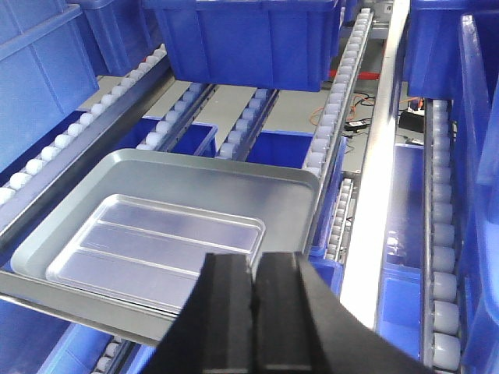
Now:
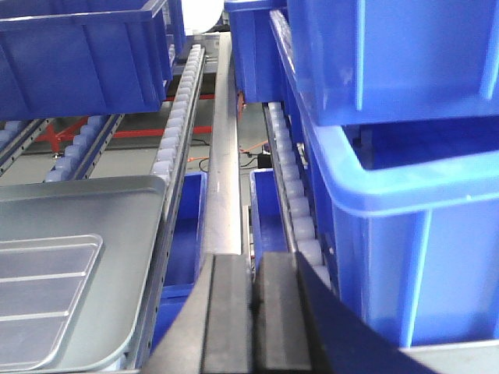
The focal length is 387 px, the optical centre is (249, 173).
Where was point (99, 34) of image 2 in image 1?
[281, 19]
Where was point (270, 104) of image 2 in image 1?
[436, 101]
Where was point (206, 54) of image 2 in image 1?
[374, 20]
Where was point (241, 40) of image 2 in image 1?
[421, 36]
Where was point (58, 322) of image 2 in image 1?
hidden
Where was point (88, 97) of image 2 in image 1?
[260, 74]
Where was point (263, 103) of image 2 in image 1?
[428, 99]
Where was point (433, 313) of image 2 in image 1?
out of view
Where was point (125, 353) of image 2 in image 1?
hidden
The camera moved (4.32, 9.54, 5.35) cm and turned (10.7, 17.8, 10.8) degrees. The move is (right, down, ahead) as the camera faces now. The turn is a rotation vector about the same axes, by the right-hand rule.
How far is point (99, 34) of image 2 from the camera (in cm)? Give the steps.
In image 1: (281, 19)
Lens distortion: small
Corrected for the turn = (281, 19) rotated by (-10.7, -17.8, -10.8) degrees = (139, 102)
Disparity in y = 102 - 34 = 68 px
Pixels from centre = 102 - 173 = -71 px
Depth = (focal length * move down - pixels from centre * move ahead) / disparity = (387 * 9.54 - (-71) * 5.35) / 68 = (3691.98 - (-379.85)) / 68 = 4071.83 / 68 = 59.9 cm
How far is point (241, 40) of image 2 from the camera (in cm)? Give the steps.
In image 1: (421, 36)
Lens distortion: small
Corrected for the turn = (421, 36) rotated by (-10.7, -17.8, -10.8) degrees = (268, 105)
Disparity in y = 105 - 40 = 65 px
Pixels from centre = 105 - 173 = -68 px
Depth = (focal length * move down - pixels from centre * move ahead) / disparity = (387 * 9.54 - (-68) * 5.35) / 65 = (3691.98 - (-363.8)) / 65 = 4055.78 / 65 = 62.4 cm
